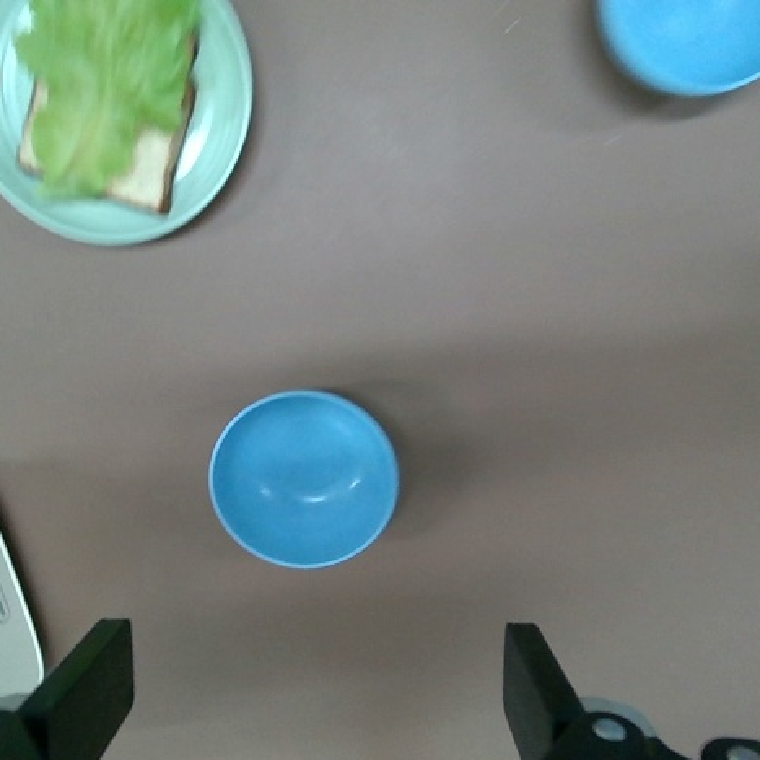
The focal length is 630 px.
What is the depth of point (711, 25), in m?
0.417
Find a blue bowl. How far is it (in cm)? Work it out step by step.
Location: (303, 472)
Endpoints: (209, 479), (397, 479)
Apparent span = 397 - 209 = 188 px
Real span ≈ 13.7 cm
Depth = focal length * real span / apparent span = 630 * 13.7 / 188 = 45.9 cm
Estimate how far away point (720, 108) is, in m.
0.440
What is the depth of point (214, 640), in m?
0.539
